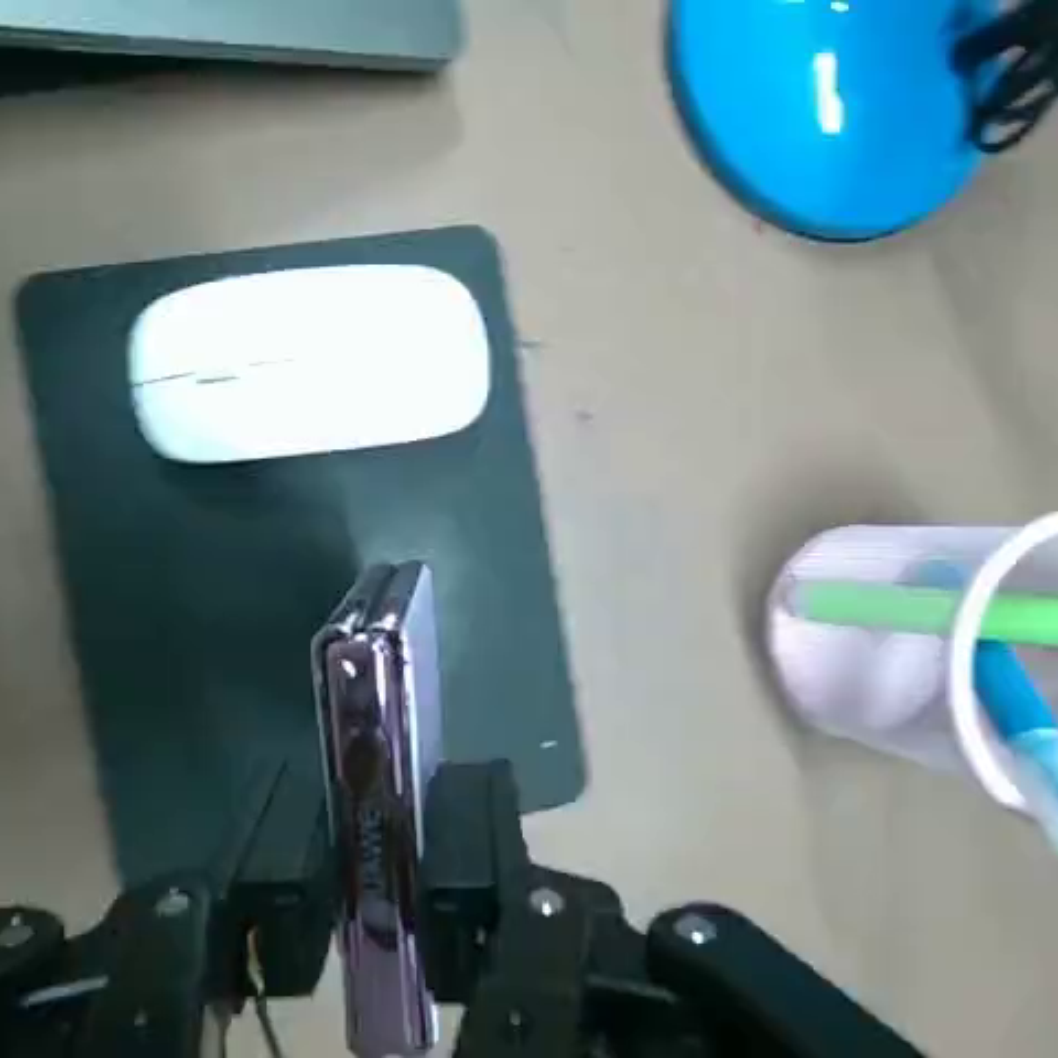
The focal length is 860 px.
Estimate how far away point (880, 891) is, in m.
0.330
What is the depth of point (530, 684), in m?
0.302
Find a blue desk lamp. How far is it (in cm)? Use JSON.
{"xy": [829, 111], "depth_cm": 31.8}
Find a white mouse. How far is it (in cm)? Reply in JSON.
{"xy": [309, 364], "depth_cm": 26.3}
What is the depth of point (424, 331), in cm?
27.2
